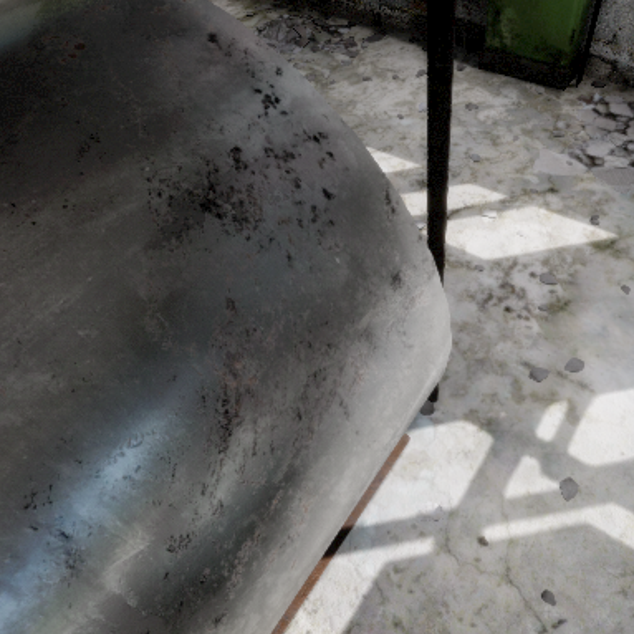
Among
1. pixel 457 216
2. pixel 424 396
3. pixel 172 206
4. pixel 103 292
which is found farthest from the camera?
pixel 457 216

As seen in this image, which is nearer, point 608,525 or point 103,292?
point 103,292

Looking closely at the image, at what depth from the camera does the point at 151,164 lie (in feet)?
6.57

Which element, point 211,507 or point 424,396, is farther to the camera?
point 424,396

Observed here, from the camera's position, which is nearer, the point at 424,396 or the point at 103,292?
the point at 103,292

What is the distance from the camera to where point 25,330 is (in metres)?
1.75

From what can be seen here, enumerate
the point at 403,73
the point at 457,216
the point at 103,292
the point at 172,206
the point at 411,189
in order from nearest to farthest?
the point at 103,292
the point at 172,206
the point at 457,216
the point at 411,189
the point at 403,73

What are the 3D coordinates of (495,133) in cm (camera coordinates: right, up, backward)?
(254, 259, -718)

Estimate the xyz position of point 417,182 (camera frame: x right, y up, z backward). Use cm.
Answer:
(136, 177, -683)

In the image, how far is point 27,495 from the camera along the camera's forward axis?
169cm

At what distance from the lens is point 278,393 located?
214 cm

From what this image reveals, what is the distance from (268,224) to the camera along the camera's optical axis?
2.12m

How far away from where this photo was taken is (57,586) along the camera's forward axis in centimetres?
172

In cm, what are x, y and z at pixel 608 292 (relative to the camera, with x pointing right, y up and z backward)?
(313, 27, -537)

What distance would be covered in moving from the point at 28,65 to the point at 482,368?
432 cm

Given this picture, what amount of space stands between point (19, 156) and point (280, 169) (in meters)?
0.91

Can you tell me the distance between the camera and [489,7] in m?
7.40

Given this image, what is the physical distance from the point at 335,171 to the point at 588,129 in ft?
20.4

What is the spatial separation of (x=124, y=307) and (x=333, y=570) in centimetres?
330

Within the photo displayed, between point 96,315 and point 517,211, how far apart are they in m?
5.61

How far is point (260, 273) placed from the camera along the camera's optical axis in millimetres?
2091

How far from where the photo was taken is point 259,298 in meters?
2.08

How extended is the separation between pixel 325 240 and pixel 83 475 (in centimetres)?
123
